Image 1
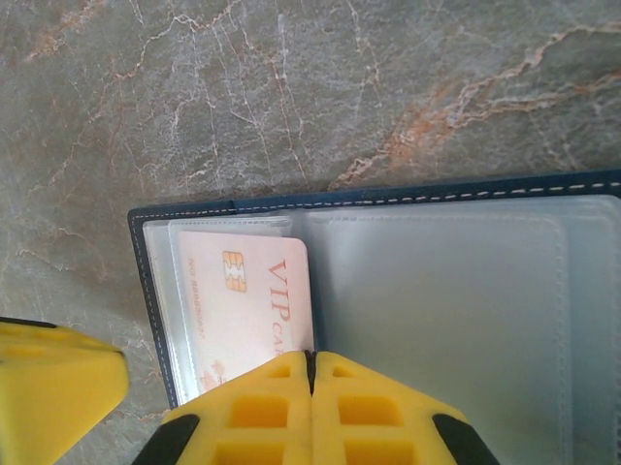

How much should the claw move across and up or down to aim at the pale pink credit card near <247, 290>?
Left by 2.0 cm, then up by 0.7 cm
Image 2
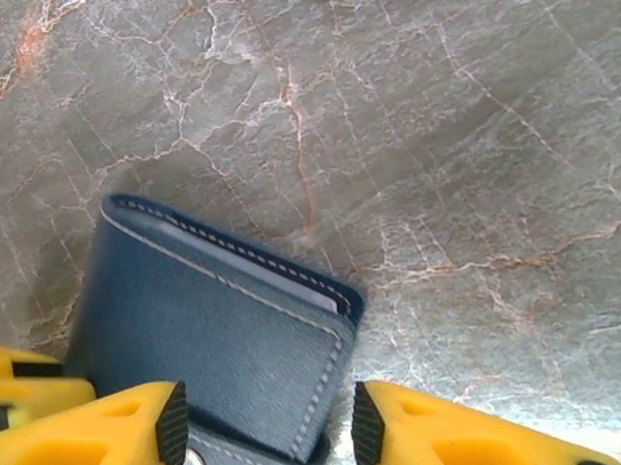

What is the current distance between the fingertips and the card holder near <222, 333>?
About 3.4 cm
